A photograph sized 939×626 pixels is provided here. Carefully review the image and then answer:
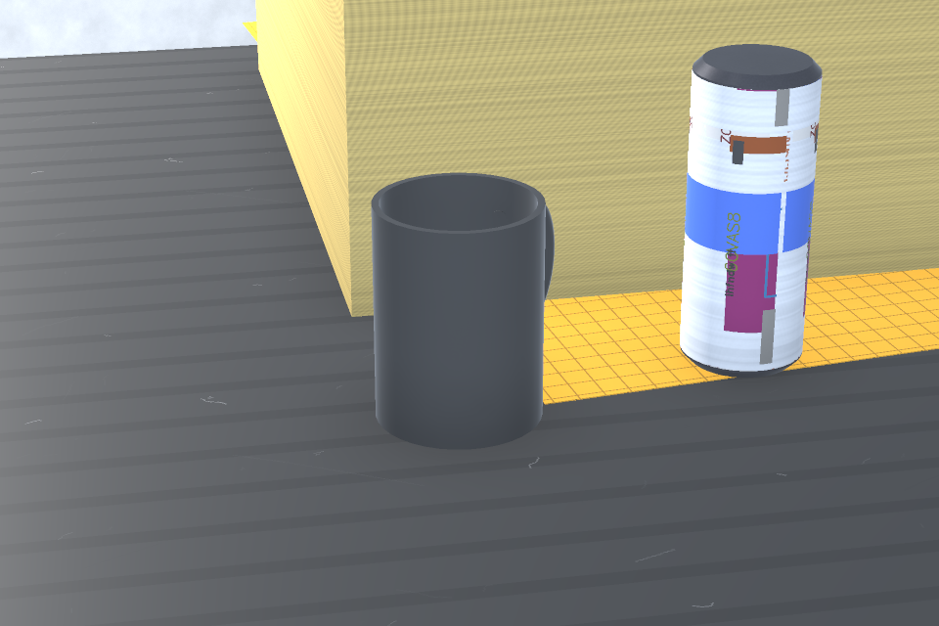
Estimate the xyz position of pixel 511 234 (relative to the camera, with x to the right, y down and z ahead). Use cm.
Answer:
(1.6, -3.0, 76.9)

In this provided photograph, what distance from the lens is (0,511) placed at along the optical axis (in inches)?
29.69

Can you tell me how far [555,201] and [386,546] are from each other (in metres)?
0.24

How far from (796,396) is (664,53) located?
6.65 inches

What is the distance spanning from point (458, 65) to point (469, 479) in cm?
20.3

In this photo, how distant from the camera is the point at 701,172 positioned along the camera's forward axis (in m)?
0.83

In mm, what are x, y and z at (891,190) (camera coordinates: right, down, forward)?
(199, -58, 950)

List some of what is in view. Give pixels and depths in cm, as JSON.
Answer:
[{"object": "can", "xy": [749, 207], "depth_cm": 82.4}]

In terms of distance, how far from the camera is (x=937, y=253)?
969 mm

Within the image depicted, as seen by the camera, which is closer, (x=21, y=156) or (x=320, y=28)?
(x=320, y=28)

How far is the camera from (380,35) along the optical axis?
870mm

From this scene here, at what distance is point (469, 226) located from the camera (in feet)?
2.73

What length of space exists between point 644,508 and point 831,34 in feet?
0.89

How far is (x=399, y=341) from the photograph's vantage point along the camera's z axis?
789mm

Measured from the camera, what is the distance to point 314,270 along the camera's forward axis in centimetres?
97.1

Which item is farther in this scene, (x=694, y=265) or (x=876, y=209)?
(x=876, y=209)

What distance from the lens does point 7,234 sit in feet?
3.33
